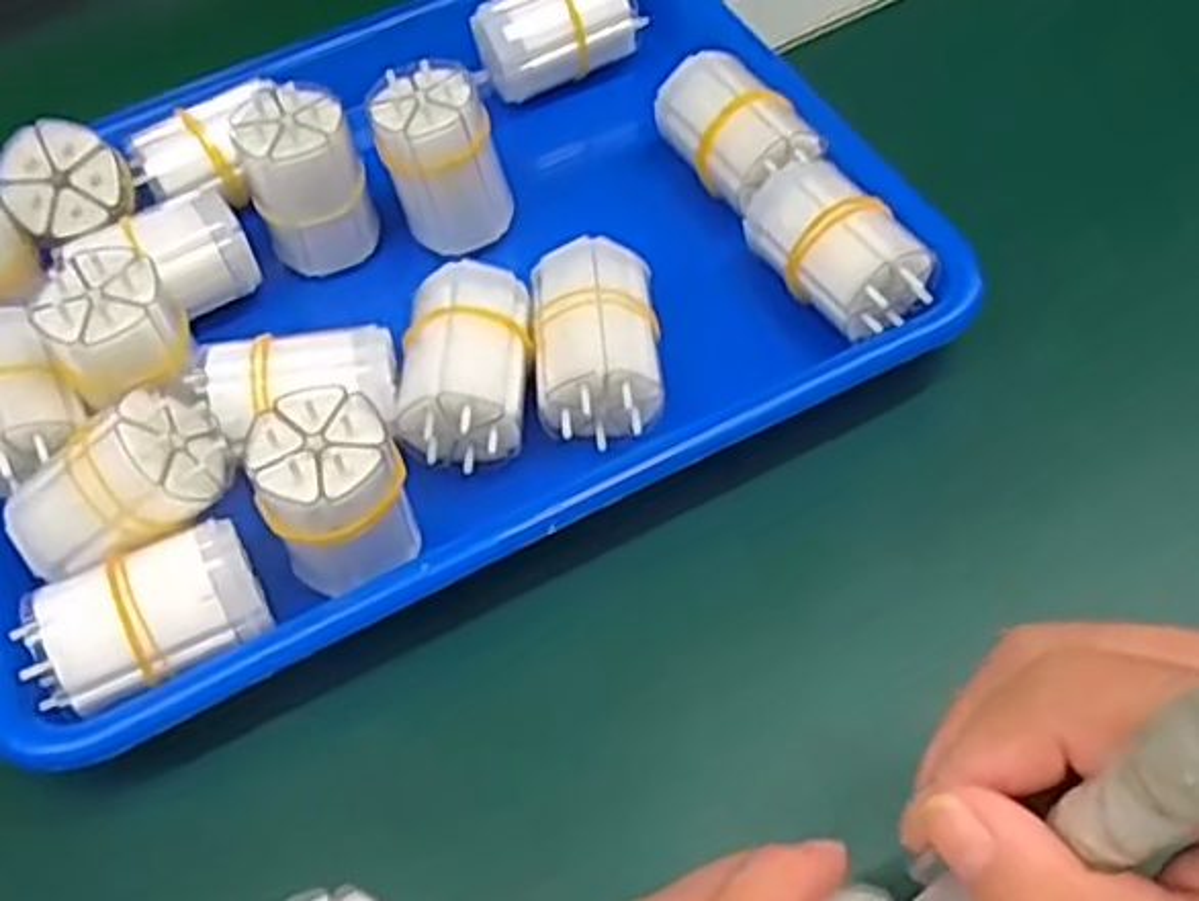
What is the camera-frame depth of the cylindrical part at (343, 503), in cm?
34.2
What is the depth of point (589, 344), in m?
0.365
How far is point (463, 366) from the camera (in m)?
0.360
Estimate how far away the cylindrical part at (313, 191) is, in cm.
41.7
